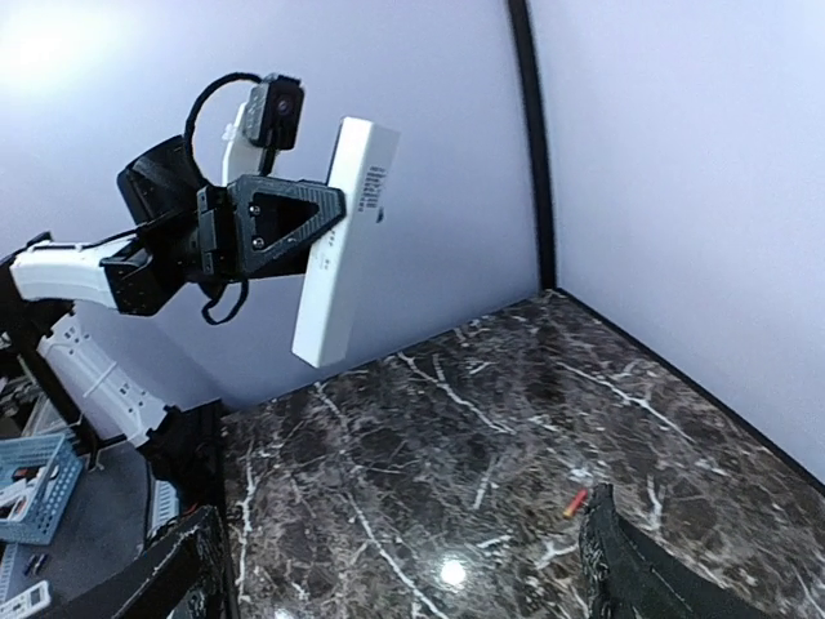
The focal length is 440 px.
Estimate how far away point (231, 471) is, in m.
0.629
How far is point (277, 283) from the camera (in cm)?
72.8
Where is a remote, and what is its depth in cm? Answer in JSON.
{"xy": [339, 245], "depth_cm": 24.7}
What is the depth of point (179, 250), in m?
0.333
